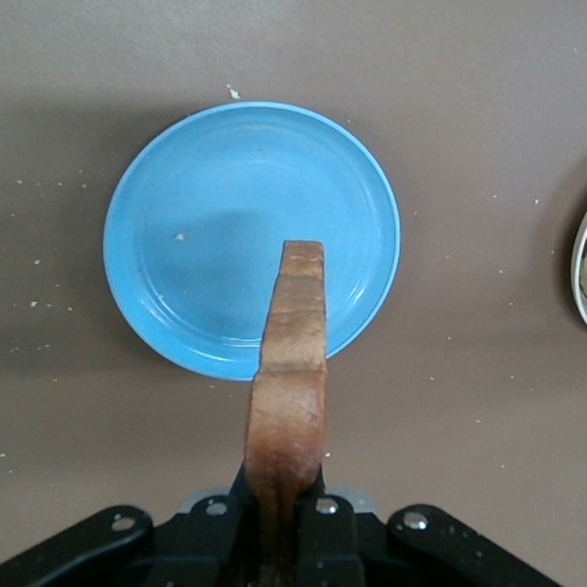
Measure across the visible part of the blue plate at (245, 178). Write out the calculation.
True span ~ 19.5 cm
Opposite edges: (109, 280), (393, 194)
Span in pixels = sqrt((393 - 109)**2 + (280 - 194)**2) = 297 px
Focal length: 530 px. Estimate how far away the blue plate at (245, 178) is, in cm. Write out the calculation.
Distance = focal length * true span / span in pixels = 530 * 19.5 / 297 = 34.8 cm
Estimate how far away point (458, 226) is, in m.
0.413
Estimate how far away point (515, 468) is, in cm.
53.4
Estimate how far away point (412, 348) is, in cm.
44.6
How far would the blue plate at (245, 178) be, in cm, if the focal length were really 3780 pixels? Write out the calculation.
Distance = focal length * true span / span in pixels = 3780 * 19.5 / 297 = 248.2 cm
